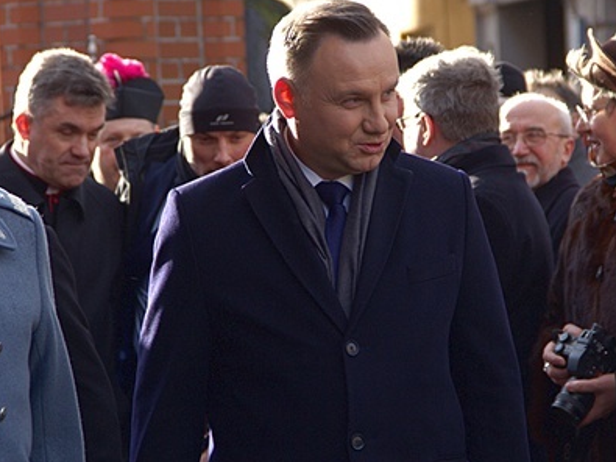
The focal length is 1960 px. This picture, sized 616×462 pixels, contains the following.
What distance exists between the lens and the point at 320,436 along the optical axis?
14.5 feet

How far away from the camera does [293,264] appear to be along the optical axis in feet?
14.8

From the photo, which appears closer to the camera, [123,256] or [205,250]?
[205,250]

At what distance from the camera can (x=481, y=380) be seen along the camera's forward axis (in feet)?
15.0

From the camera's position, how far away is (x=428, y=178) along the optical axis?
4662 millimetres

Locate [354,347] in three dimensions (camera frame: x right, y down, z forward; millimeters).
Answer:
(106, 263, 4422)

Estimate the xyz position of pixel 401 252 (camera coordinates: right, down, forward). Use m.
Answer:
(0.22, 0.05, 4.54)

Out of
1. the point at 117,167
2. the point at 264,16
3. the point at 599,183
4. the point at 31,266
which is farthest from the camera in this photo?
the point at 264,16

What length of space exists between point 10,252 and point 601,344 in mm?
2244

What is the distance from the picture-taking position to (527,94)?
906 centimetres

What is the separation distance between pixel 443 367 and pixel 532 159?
4160 millimetres

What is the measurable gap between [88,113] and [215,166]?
0.51 meters

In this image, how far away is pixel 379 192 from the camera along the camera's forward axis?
4.60 meters

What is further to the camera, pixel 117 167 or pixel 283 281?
pixel 117 167

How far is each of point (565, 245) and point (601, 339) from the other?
0.57 metres

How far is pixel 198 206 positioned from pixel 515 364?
837 millimetres

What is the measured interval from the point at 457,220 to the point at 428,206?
9 cm

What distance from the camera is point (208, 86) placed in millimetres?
6991

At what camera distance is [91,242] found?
685 cm

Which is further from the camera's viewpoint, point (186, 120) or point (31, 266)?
point (186, 120)

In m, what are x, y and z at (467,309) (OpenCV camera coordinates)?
(0.37, 0.19, 4.60)

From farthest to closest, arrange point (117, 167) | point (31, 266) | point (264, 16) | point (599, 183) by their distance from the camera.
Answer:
1. point (264, 16)
2. point (117, 167)
3. point (599, 183)
4. point (31, 266)

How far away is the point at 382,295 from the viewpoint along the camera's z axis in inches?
177
